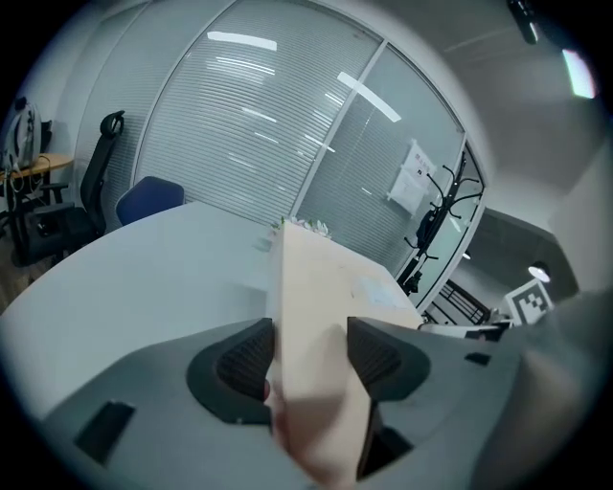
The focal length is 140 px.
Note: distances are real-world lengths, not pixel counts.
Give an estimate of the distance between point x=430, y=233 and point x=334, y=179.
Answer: 66.5 centimeters.
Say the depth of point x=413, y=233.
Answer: 102.1 centimeters.
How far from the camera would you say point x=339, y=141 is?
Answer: 68.6 centimeters.
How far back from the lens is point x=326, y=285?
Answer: 12.6 centimeters.
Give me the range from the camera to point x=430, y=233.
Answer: 72.0 centimeters.
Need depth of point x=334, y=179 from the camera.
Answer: 77.2 centimeters.
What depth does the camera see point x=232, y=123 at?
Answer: 54.5 centimeters.
